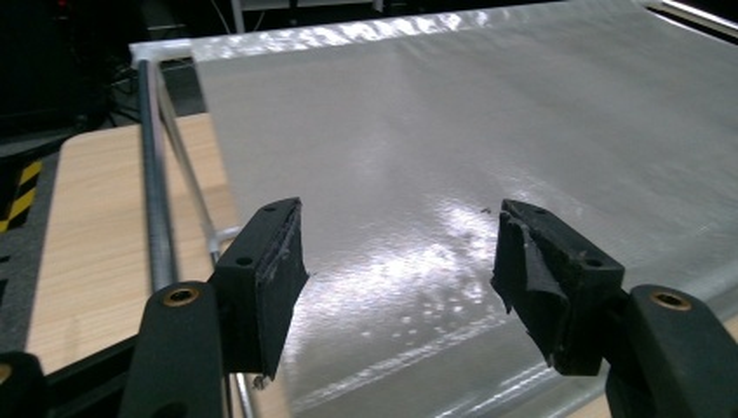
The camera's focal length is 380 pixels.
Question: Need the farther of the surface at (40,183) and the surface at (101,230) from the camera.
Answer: The surface at (40,183).

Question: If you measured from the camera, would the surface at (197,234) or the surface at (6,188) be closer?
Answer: The surface at (197,234).

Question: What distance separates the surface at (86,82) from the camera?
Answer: Around 1.42m.

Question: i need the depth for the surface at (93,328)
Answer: Around 0.31m.

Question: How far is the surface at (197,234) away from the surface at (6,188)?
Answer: Around 1.31m.

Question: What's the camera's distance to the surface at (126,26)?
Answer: Around 1.56m.

